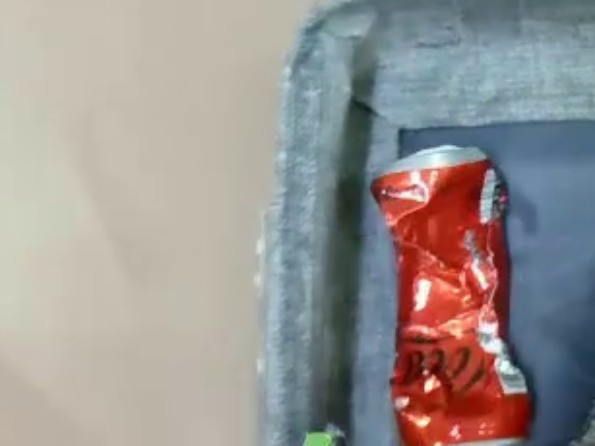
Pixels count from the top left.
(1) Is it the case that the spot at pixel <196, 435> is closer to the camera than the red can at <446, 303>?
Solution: nope
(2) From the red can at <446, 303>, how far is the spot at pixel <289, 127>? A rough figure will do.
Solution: Around 9 centimetres, point to point.
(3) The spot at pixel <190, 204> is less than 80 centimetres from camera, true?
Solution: yep
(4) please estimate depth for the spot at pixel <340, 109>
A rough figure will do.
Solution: Depth: 29 centimetres.
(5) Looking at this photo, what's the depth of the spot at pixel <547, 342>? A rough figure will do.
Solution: Looks like 28 centimetres.
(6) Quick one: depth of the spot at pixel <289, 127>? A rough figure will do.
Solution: I'd estimate 27 centimetres.
